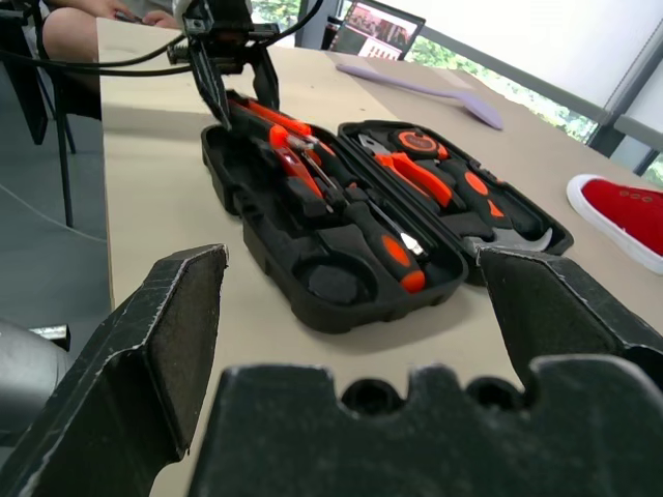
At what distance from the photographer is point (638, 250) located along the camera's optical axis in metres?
0.428

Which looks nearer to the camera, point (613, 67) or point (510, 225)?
point (510, 225)

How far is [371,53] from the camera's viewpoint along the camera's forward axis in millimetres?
1106

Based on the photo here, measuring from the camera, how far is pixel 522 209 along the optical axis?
406 mm

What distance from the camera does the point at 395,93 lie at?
2.308 ft

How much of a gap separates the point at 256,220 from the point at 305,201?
4.6 centimetres

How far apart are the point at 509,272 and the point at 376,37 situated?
1174mm

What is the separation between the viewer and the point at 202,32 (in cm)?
33.5

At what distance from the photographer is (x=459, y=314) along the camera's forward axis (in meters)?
0.305

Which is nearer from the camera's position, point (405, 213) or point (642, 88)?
point (405, 213)

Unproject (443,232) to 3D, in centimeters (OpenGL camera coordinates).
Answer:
(9.6, 1.2, -33.6)

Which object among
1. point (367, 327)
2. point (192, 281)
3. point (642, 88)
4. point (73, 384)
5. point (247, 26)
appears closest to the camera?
point (73, 384)

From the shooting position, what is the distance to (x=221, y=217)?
1.075ft

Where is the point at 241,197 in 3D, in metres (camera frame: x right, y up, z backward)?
(-0.065, 0.039, -0.316)

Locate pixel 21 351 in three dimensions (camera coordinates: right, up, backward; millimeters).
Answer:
(-266, -91, -353)

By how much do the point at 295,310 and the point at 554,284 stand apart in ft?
0.672

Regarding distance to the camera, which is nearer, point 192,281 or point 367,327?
point 192,281

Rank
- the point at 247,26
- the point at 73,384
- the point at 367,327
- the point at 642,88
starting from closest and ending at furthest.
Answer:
the point at 73,384, the point at 367,327, the point at 247,26, the point at 642,88

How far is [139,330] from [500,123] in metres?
0.780

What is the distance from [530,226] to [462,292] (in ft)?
0.391

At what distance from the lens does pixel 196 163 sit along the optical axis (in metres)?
0.377

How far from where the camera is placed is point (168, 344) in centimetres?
6.3

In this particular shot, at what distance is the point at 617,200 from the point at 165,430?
53.6 cm
